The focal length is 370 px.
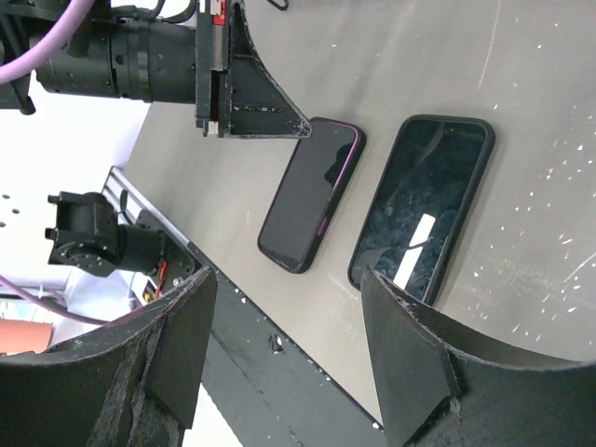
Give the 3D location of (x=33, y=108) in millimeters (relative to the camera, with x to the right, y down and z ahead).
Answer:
(-184, -82, 251)

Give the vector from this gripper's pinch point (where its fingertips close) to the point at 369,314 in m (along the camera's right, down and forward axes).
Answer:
(0.030, 0.012, -0.016)

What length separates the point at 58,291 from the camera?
29.74 inches

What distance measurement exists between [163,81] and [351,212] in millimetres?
186

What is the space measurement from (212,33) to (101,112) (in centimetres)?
53.6

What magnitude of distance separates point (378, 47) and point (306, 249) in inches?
8.11

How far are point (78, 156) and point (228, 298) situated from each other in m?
0.487

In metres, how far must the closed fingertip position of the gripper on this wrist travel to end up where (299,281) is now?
0.209

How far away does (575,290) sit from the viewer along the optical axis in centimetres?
21.4

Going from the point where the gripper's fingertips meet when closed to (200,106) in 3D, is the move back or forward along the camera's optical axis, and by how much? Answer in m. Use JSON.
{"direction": "forward", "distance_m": 0.114}

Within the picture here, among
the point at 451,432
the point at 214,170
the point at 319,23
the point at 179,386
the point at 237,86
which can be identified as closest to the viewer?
the point at 451,432

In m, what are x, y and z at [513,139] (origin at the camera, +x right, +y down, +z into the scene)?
(0.152, -0.061, 0.254)

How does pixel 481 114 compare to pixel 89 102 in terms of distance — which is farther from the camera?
pixel 89 102

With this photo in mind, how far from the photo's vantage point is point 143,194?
2.035 feet

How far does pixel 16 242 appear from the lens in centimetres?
69.0

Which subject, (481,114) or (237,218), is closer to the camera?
(481,114)

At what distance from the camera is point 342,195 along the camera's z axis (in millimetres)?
342

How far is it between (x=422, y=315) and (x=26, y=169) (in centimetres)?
76.8

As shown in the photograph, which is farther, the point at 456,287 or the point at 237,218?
the point at 237,218

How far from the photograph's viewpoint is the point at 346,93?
365 millimetres

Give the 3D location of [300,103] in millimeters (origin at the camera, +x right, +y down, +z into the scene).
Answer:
(3, -137, 407)

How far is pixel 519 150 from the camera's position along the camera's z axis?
0.250m

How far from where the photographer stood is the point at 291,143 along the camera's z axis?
1.320 ft

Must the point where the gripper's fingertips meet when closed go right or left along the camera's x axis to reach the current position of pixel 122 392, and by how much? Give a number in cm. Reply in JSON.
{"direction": "left", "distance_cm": 2.8}

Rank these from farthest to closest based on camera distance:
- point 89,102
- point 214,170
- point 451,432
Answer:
point 89,102 > point 214,170 > point 451,432

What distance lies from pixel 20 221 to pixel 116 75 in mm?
591

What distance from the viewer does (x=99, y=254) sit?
0.428m
